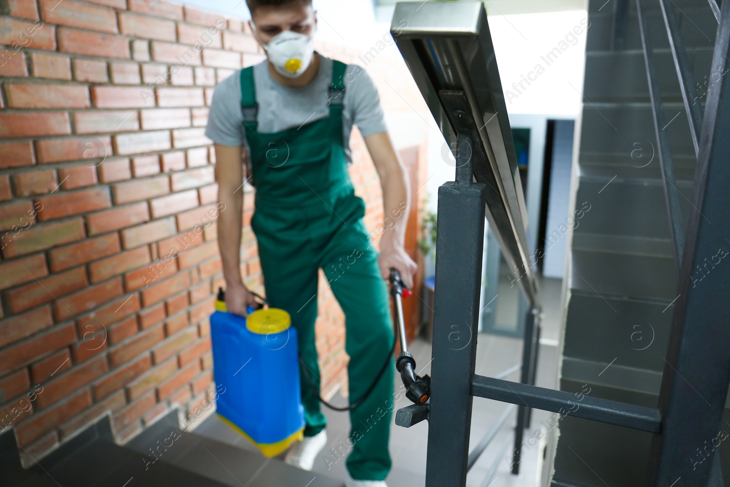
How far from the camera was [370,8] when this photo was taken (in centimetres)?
306

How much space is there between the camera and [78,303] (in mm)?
1436

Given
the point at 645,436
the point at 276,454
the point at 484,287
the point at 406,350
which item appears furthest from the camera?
the point at 484,287

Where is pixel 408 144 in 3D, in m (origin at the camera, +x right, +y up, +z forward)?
(0.34, 0.77, 3.75)

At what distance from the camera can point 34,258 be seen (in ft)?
4.27

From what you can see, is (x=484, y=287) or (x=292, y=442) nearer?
(x=292, y=442)

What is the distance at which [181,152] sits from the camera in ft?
5.76

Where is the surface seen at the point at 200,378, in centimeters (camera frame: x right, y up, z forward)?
(-67, -55, 197)

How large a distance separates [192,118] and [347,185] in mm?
683

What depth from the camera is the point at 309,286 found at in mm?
1612

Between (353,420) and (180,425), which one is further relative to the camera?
(180,425)

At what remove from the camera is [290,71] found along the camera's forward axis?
4.56ft

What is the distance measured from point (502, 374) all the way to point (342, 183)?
120cm

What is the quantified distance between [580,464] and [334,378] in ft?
7.10

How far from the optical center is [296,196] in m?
1.51

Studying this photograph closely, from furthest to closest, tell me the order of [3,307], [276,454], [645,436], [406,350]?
[276,454] > [3,307] > [645,436] > [406,350]

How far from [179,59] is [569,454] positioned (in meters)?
1.70

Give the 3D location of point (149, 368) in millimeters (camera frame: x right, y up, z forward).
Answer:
(-763, -443, 1707)

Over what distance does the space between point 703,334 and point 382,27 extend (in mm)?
3113

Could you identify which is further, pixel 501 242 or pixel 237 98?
pixel 237 98

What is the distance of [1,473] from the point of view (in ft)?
4.08

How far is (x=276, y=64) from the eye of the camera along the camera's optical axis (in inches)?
54.5

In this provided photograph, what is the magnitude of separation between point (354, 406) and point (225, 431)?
2.53 feet
